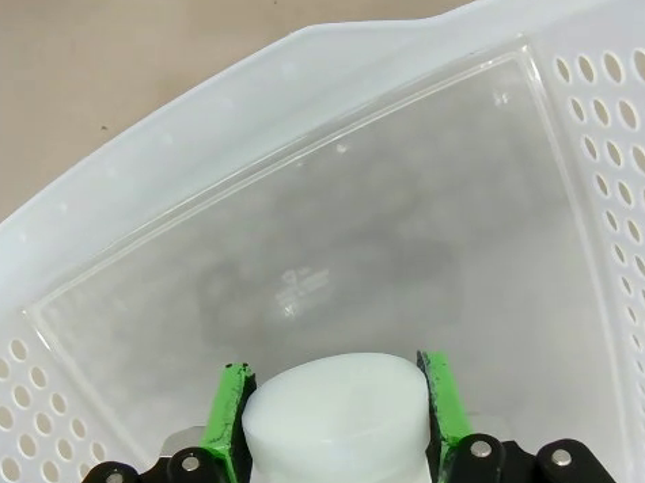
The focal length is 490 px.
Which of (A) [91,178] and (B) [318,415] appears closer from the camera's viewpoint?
(A) [91,178]

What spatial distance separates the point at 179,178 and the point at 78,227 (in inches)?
0.74

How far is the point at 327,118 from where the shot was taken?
137 mm

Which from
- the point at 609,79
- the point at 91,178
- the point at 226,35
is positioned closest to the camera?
the point at 91,178

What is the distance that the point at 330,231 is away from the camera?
14.9 cm

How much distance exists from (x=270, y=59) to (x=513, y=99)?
9.8 centimetres

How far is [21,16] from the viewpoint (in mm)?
126

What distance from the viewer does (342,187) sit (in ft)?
0.476

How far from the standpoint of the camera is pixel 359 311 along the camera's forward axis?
157 mm

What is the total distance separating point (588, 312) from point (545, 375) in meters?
0.029

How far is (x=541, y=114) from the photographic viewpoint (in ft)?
0.455

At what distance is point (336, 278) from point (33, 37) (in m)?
0.126

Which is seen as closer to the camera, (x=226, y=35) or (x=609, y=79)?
(x=609, y=79)

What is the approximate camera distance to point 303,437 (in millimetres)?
117

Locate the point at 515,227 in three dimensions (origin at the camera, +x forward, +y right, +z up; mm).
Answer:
(150, 62, 5)

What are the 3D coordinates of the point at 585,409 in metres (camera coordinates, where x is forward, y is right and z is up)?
(0.172, 0.108, -0.067)

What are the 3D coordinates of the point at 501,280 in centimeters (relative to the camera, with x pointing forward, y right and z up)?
(15.5, 5.9, -1.2)

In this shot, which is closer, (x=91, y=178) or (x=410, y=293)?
(x=91, y=178)

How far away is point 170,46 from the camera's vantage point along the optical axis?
0.132 m

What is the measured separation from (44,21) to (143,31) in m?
0.036

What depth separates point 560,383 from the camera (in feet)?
0.550

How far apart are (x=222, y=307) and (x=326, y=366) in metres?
0.041

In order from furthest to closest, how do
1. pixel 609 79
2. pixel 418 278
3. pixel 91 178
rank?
pixel 418 278
pixel 609 79
pixel 91 178
